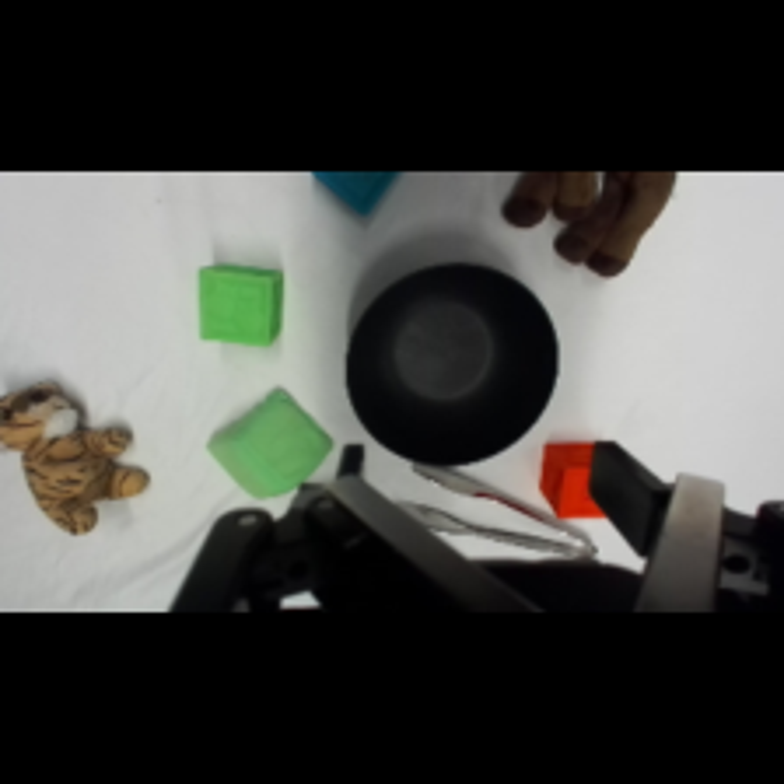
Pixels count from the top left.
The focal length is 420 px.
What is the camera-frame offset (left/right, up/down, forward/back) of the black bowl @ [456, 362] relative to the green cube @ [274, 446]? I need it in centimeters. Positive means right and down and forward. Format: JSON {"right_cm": 17.2, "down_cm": -8.0, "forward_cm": 1.2}
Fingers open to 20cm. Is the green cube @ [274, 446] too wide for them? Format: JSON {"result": false}
